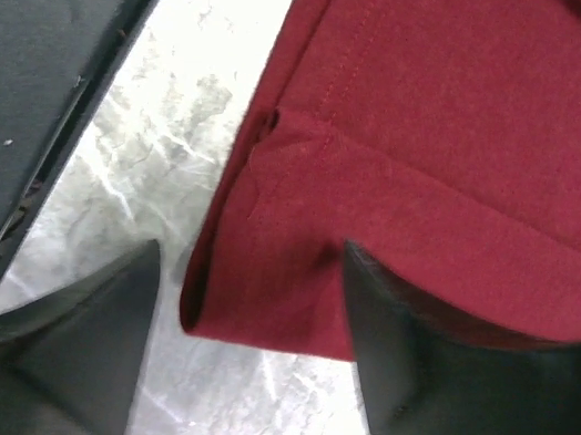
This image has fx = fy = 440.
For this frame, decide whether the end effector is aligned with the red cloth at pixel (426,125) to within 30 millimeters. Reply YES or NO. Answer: NO.
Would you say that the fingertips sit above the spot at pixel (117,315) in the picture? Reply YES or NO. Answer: YES.
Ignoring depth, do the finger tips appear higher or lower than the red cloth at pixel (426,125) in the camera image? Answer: Lower.
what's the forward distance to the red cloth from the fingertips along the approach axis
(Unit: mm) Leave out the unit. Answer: 41
